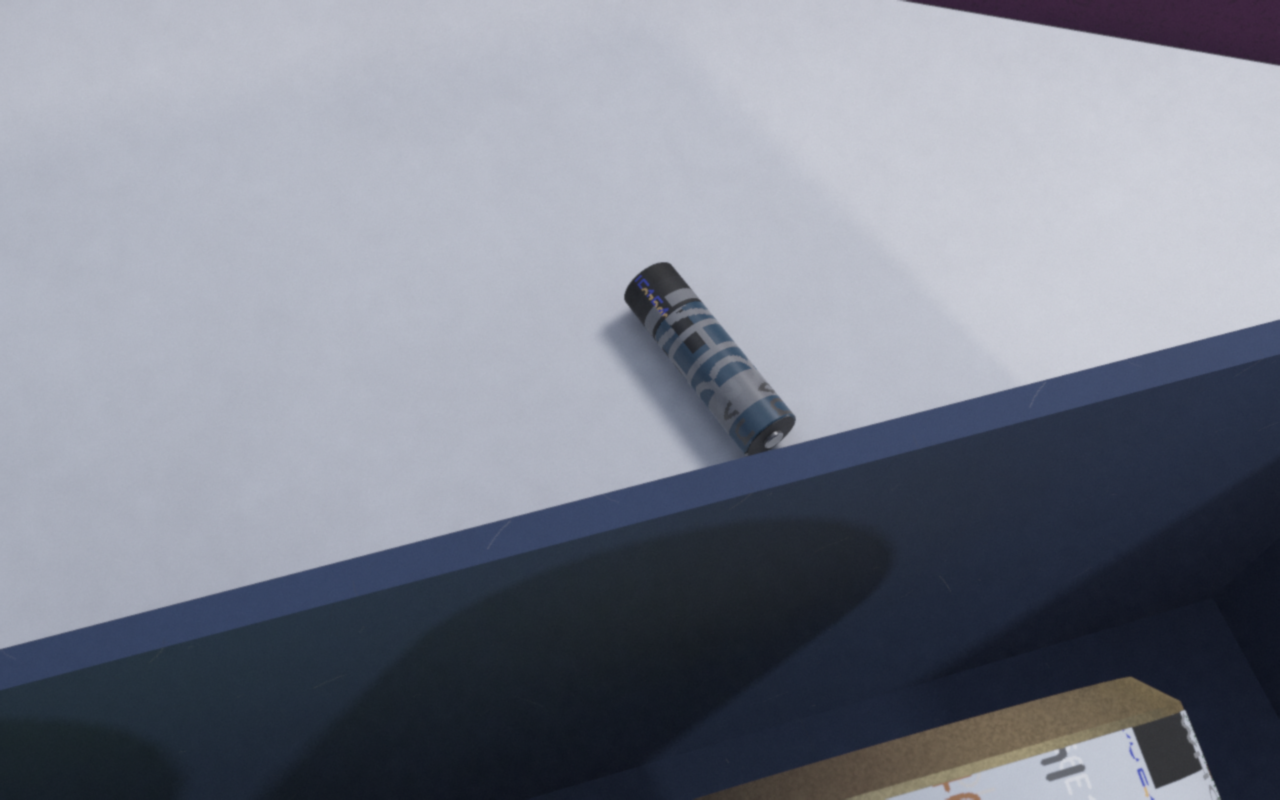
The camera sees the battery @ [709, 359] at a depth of 29.1 cm.
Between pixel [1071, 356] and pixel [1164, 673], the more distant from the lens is pixel [1071, 356].
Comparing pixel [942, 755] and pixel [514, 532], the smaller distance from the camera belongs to pixel [942, 755].
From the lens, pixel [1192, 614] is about 27.4 cm away.
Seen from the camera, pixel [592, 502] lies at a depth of 15.5 cm.
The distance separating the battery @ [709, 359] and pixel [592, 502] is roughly 13.9 cm.
